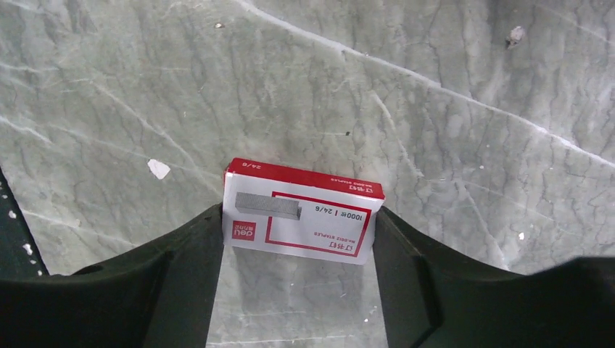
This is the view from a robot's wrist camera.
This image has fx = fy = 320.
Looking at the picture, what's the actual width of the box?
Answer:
roughly 3.9 cm
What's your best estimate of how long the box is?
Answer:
Around 6.6 cm long.
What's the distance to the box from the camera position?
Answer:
Approximately 13.4 cm.
